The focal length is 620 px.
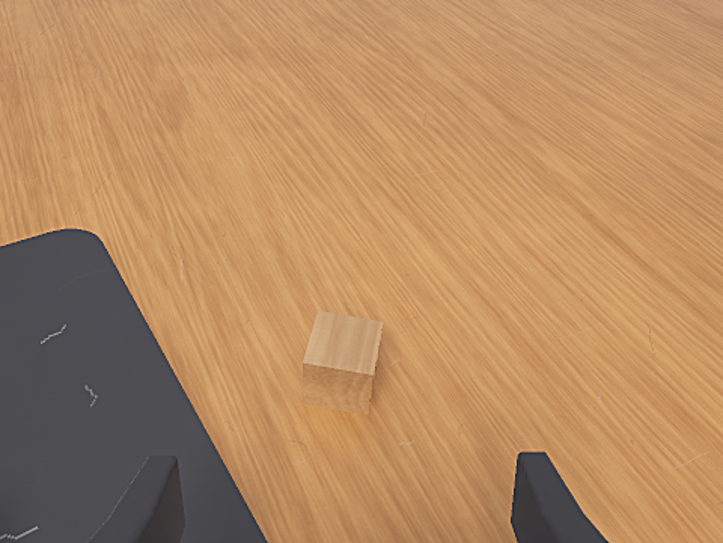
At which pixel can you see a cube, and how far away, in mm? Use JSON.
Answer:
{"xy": [341, 362], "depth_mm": 203}

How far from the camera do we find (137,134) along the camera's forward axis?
33.0 cm

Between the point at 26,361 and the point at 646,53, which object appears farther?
the point at 646,53

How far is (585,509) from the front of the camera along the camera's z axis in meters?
0.20

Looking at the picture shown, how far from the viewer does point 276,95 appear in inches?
14.65

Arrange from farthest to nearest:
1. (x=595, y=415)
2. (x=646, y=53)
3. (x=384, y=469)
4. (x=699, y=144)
(x=646, y=53) → (x=699, y=144) → (x=595, y=415) → (x=384, y=469)

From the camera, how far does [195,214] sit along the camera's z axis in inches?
11.31

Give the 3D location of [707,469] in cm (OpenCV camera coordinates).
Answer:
(12.0, 6.9, 21.2)

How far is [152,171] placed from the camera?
0.31m

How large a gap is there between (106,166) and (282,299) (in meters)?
0.13

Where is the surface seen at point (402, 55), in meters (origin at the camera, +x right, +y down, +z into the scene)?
(0.029, -0.150, 0.426)

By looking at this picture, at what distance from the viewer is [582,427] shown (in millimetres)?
220

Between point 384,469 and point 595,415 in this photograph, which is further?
point 595,415

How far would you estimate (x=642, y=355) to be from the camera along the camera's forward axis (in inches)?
9.72

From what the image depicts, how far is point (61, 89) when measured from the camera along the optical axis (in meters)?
0.36

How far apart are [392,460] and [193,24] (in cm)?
35.2

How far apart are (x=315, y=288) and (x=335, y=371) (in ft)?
0.21

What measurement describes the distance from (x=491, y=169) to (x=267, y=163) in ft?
0.40
